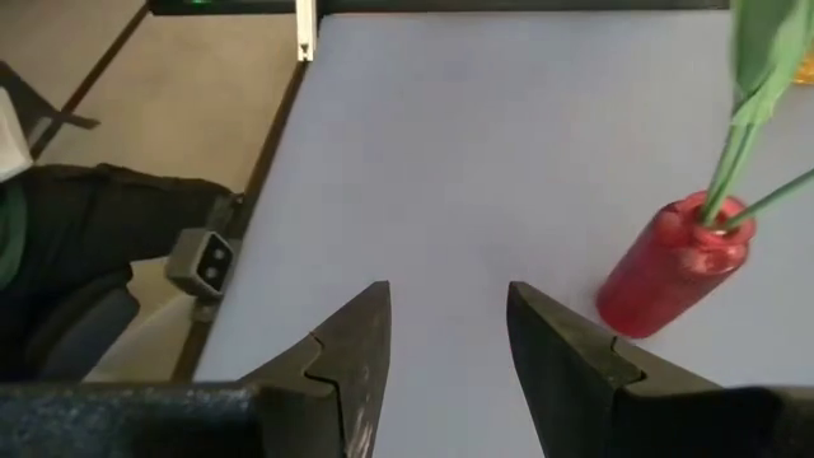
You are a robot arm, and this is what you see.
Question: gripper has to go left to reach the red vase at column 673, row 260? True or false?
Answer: False

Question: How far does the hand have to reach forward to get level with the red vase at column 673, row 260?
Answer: Approx. 0.113 metres

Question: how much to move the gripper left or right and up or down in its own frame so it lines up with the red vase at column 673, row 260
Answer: Right by 0.135 metres, down by 0.039 metres

